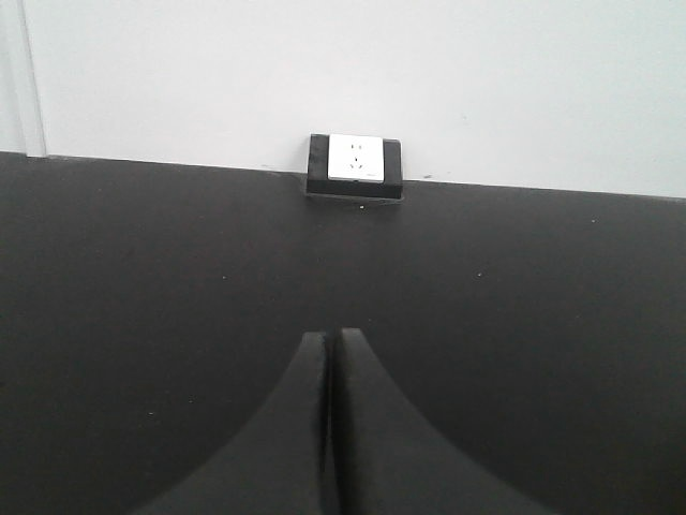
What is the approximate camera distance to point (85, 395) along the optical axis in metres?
0.408

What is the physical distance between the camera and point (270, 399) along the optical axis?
0.278ft

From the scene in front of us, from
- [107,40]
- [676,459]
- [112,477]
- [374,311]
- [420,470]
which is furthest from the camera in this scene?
[107,40]

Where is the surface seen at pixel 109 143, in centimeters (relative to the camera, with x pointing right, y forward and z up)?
(-35.7, 86.0, 14.5)

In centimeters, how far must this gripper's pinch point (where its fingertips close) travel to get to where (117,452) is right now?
30.8

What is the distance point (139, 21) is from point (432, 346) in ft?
2.041

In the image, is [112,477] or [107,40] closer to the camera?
[112,477]

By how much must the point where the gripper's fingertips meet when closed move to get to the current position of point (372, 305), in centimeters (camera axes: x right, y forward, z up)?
(4.3, 43.2, -4.5)

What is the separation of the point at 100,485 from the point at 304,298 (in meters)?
0.260

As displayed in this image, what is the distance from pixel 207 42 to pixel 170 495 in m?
0.813

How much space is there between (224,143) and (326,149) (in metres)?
0.171

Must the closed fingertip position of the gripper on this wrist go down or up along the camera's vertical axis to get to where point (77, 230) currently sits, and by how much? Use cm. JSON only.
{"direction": "up", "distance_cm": 3.4}

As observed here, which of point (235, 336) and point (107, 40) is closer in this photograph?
point (235, 336)

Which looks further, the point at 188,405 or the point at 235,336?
the point at 235,336

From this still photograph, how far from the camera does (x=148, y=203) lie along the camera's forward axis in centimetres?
73.1

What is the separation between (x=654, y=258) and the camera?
70.8cm

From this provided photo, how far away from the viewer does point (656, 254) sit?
71.5 centimetres

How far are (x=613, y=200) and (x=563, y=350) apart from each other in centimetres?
47.7

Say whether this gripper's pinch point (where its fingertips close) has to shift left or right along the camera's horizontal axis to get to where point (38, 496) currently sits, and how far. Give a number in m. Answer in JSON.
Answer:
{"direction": "left", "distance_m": 0.182}

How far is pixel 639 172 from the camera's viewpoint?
905mm

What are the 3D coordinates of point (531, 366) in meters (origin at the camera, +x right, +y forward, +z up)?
(0.182, 0.484, -0.121)

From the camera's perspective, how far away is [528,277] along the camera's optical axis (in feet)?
2.072

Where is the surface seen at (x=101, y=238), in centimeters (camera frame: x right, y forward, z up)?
(-27.3, 63.2, -0.7)

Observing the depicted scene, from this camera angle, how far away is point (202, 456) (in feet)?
1.206

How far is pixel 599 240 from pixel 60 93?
82.5 centimetres

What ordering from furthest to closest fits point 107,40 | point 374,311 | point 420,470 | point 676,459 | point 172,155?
point 172,155 → point 107,40 → point 374,311 → point 676,459 → point 420,470

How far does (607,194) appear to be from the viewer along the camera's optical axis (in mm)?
910
